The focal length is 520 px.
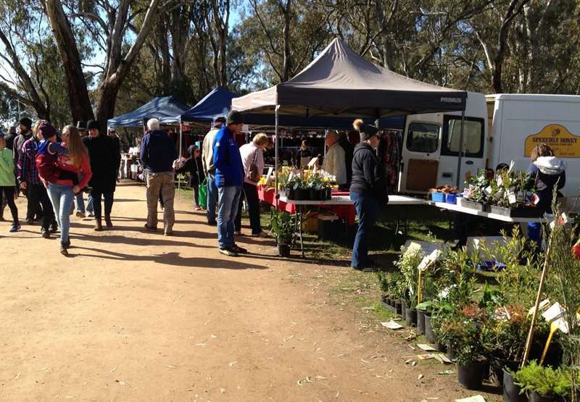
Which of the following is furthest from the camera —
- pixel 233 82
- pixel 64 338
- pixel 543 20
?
pixel 233 82

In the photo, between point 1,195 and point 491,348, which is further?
point 1,195

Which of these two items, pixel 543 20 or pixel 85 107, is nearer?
pixel 85 107

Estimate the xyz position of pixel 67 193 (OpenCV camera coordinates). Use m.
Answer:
(-2.91, -0.10, 6.83)

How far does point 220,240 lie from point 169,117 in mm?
10777

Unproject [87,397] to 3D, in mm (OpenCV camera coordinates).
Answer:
(-1267, 1229, 3266)

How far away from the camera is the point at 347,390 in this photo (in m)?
3.46

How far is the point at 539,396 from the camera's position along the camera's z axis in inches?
114

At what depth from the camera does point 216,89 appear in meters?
15.6

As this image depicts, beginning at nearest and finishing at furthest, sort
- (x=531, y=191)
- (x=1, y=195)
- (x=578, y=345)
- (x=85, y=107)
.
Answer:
(x=578, y=345) < (x=531, y=191) < (x=1, y=195) < (x=85, y=107)

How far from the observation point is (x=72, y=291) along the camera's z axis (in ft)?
17.7

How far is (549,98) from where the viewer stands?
10.8 meters

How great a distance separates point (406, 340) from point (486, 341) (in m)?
0.91

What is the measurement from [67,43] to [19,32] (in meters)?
17.1

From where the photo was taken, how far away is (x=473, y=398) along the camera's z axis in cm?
328

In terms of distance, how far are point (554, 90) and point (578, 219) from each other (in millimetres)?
24580

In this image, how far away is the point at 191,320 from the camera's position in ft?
15.3

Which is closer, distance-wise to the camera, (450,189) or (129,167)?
(450,189)

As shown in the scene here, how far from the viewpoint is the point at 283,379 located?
361 cm

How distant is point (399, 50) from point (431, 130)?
52.7 ft

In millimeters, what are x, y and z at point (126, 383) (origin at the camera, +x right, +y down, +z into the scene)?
(-1083, 1210, 3459)

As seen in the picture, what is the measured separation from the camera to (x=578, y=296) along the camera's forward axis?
282 cm

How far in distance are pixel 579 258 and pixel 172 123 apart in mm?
15993
